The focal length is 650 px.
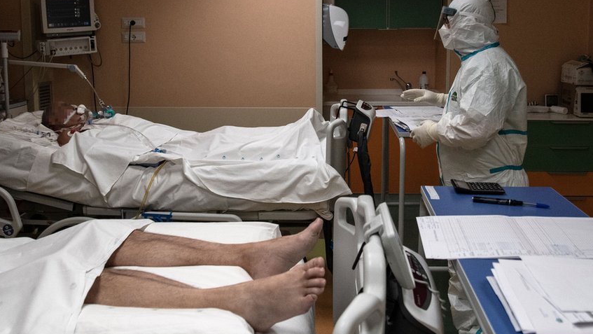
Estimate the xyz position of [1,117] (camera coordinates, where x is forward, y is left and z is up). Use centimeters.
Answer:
(371, 169, 28)

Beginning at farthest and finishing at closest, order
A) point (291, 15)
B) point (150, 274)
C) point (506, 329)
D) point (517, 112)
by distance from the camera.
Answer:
point (291, 15) > point (517, 112) > point (150, 274) > point (506, 329)

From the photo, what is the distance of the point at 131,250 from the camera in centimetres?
206

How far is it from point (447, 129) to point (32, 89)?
9.81ft

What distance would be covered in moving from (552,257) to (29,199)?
2446 millimetres

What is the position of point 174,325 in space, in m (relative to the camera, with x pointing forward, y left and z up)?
(1.49, 0.28, -0.36)

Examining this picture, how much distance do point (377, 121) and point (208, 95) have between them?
4.17 ft

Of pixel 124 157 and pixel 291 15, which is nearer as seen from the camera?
pixel 124 157

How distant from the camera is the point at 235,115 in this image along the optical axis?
469 cm

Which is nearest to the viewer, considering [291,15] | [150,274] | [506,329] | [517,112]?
[506,329]

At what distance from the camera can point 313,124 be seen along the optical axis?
373cm

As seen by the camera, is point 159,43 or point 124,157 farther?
point 159,43

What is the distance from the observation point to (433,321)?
1.20 m

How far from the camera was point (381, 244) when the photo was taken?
1.29 meters

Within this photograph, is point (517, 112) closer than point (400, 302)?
No

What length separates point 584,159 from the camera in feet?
14.2

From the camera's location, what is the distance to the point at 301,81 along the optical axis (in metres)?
4.65

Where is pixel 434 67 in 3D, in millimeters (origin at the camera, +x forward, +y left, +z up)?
(5383, -1139, 821)

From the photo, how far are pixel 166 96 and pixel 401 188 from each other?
2.26 meters

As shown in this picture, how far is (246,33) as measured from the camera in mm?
4635

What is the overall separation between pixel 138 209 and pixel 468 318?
152cm

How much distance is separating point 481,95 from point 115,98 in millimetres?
2867

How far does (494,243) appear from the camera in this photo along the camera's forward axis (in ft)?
5.12
